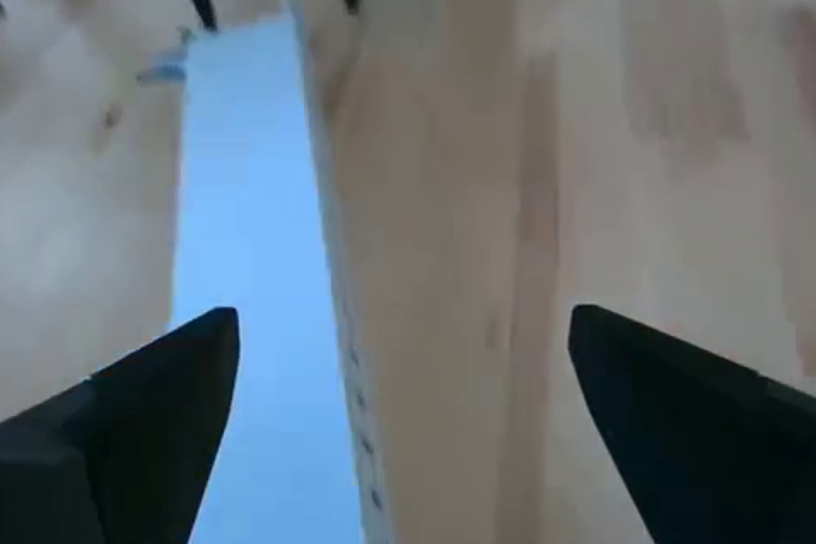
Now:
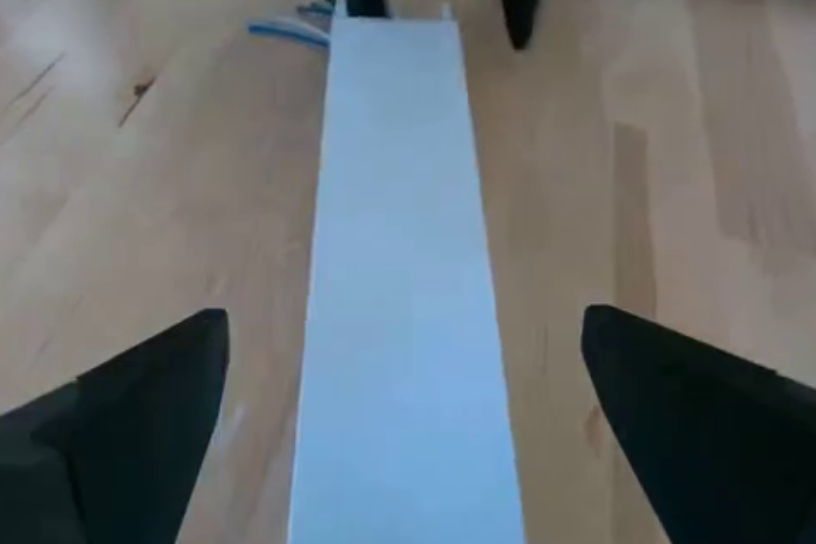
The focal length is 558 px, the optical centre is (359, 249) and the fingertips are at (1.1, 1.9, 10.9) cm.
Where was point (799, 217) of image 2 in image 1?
[719, 103]
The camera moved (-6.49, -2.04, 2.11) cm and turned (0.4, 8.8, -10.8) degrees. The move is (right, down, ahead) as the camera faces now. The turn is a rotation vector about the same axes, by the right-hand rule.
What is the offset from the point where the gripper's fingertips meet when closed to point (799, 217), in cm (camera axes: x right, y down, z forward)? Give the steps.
Match in image 1: (719, 103)
Lens distortion: small
With the camera's turn undone = (719, 103) rotated by (-0.4, -8.8, 10.8) degrees = (626, 176)
Disparity in x = 626 − 799 = -173 px
Pixels from centre = 626 − 359 = 267 px
Depth = (focal length × move right − pixels from centre × move ahead) ÷ disparity = (558 × (-6.49) − 267 × 2.11) ÷ (-173) = (-3621.42 − 563.37) ÷ (-173) = -4184.79 ÷ (-173) = 24.2 cm
Right of the camera ≈ 19.4 cm
Down from the camera ≈ -1.4 cm
Offset = (right, down, depth) − fingertips = (19.4, -1.4, 24.2) − (1.1, 1.9, 10.9) = (18.3, -3.3, 13.3) cm
Between the fingers? no
